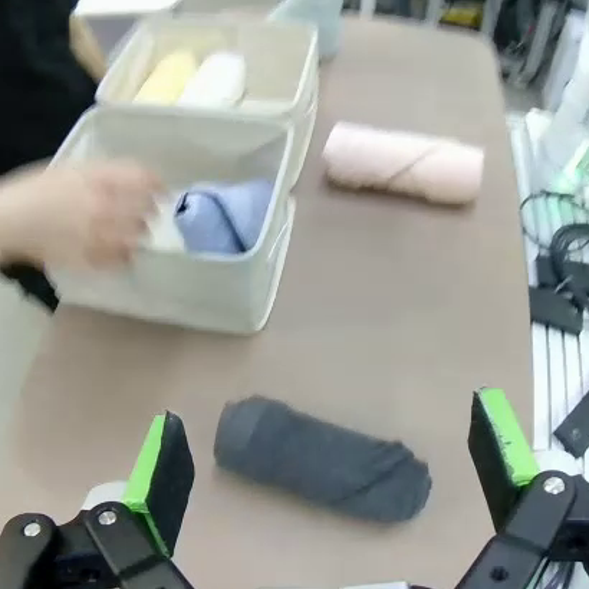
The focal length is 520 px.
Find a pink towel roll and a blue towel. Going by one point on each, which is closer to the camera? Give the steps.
Pink towel roll: pixel (437, 168), depth ≈ 66.7 cm
Blue towel: pixel (220, 217), depth ≈ 51.0 cm
Compare the depths: 51.0 < 66.7
Answer: blue towel
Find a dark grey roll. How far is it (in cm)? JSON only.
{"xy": [359, 476], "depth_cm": 44.1}
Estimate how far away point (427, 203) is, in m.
0.716
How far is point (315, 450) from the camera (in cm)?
45.5
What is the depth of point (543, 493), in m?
0.082
